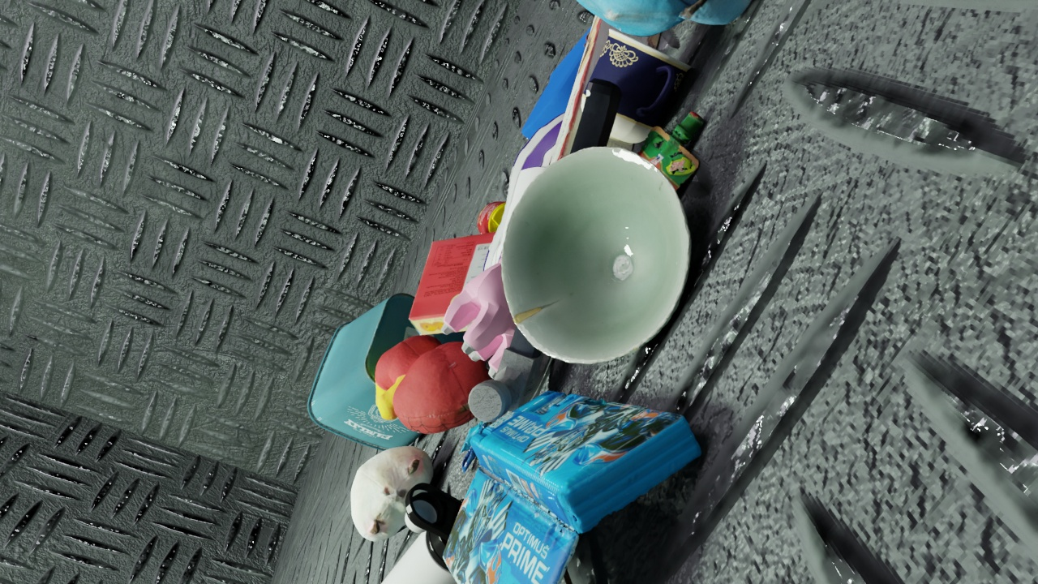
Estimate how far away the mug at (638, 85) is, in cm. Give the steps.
Opposite edges: (654, 48), (610, 139)
True size parallel to the image plane ≈ 9.6 cm
Size in the image = √((654 - 610)² + (139 - 48)²) = 101 px
Focal length ≈ 740 px
Distance = focal length × true size / size in the image = 740 × 9.6 / 101 = 70.3 cm
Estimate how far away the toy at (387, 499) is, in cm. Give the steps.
Opposite edges: (415, 446), (364, 538)
True size parallel to the image plane ≈ 14.7 cm
Size in the image = √((415 - 364)² + (538 - 446)²) = 105 px
Distance = focal length × true size / size in the image = 740 × 14.7 / 105 = 103.6 cm
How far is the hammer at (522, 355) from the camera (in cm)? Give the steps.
Opposite edges: (617, 86), (487, 423)
True size parallel to the image plane ≈ 33.3 cm
Size in the image = √((617 - 487)² + (423 - 86)²) = 361 px
Distance = focal length × true size / size in the image = 740 × 33.3 / 361 = 68.3 cm
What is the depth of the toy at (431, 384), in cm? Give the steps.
Opposite edges: (373, 377), (488, 377)
True size parallel to the image plane ≈ 14.6 cm
Size in the image = 488 - 373 = 115 px
Distance = focal length × true size / size in the image = 740 × 14.6 / 115 = 93.9 cm
